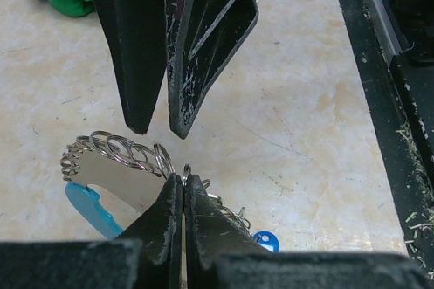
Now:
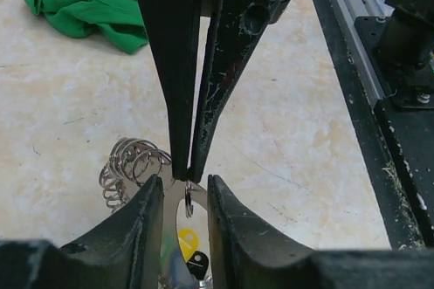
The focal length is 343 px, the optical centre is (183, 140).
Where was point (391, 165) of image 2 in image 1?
[406, 127]
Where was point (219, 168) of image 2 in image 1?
[214, 139]
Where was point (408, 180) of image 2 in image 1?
[423, 142]
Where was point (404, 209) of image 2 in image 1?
[418, 173]
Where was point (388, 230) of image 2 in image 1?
[395, 197]
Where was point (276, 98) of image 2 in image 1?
[278, 62]
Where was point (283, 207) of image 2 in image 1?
[279, 176]
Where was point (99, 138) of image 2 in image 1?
[96, 115]
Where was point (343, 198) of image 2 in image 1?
[346, 165]
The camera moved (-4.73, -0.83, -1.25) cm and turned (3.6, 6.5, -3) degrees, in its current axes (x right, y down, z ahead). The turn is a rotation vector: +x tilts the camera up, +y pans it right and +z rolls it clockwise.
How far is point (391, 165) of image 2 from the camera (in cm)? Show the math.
Match in image 1: (406, 127)
Lens distortion: small
Corrected for the turn = (406, 127) rotated by (-3.6, -6.5, 3) degrees = (354, 159)
Disparity in x = 354 − 391 = -37 px
Pixels from centre = 354 − 183 = 171 px
Depth = (focal length × move right − pixels from centre × move ahead) ÷ disparity = (343 × (-4.73) − 171 × (-1.25)) ÷ (-37) = (-1622.39 − (-213.75)) ÷ (-37) = -1408.64 ÷ (-37) = 38.1 cm
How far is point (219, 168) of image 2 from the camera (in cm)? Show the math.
Match in image 1: (214, 139)
Lens distortion: small
Corrected for the turn = (214, 139) rotated by (-3.6, -6.5, 3) degrees = (174, 161)
Disparity in x = 174 − 219 = -45 px
Pixels from centre = 174 − 183 = -9 px
Depth = (focal length × move right − pixels from centre × move ahead) ÷ disparity = (343 × (-4.73) − (-9) × (-1.25)) ÷ (-45) = (-1622.39 − 11.25) ÷ (-45) = -1633.64 ÷ (-45) = 36.3 cm
